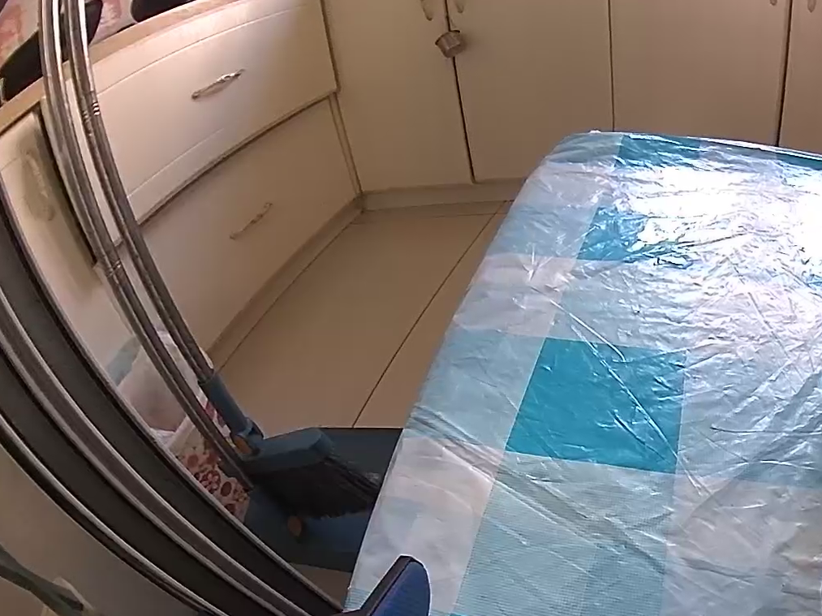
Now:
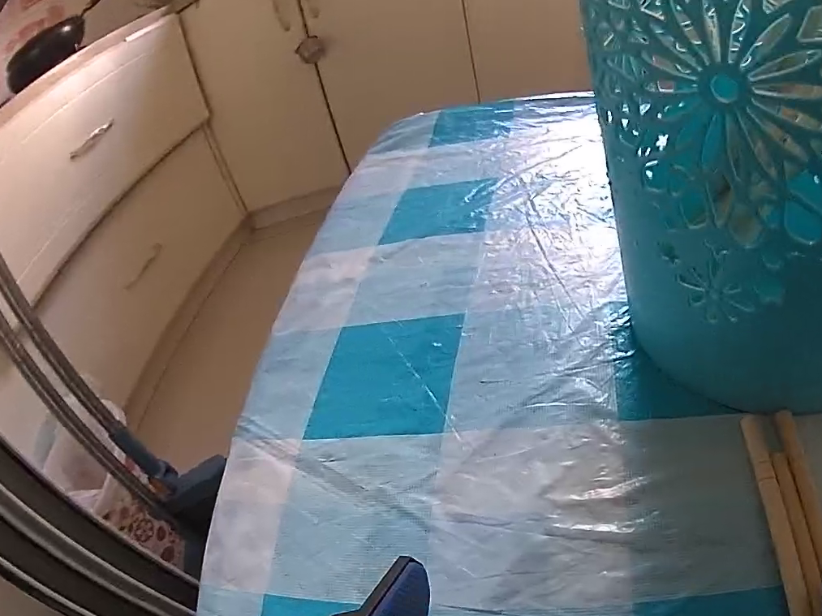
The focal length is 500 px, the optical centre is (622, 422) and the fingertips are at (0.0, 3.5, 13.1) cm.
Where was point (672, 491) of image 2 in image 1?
out of view
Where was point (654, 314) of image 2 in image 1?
out of view
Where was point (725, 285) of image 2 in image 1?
out of view
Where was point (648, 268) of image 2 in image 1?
out of view
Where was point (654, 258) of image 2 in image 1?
out of view
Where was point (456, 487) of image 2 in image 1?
[693, 532]
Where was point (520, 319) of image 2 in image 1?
[744, 371]
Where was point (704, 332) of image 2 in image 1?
out of view
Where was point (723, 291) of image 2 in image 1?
out of view
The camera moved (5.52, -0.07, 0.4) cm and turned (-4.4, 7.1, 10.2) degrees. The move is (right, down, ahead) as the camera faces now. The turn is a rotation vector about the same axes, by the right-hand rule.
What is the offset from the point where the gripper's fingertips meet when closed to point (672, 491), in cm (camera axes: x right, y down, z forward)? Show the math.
In image 1: out of view, so can't triangulate
Depth ≈ 13.6 cm
Right of the camera = (x − centre x) × depth / focal length = (672 − 622) × 13.6 / 500 = 1.4 cm
Down from the camera = (y − centre y) × depth / focal length = (491 − 422) × 13.6 / 500 = 1.9 cm
Offset = (right, down, depth) − fingertips = (1.4, 1.9, 13.6) − (0.0, 3.5, 13.1) = (1.4, -1.6, 0.5) cm
Between the fingers? maybe
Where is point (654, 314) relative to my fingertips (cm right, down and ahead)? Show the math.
In image 1: out of view, so can't triangulate
Depth ≈ 14.5 cm
Right of the camera = (x − centre x) × depth / focal length = (654 − 622) × 14.5 / 500 = 0.9 cm
Down from the camera = (y − centre y) × depth / focal length = (314 − 422) × 14.5 / 500 = -3.1 cm
Offset = (right, down, depth) − fingertips = (0.9, -3.1, 14.5) − (0.0, 3.5, 13.1) = (0.9, -6.6, 1.4) cm
Between the fingers? no
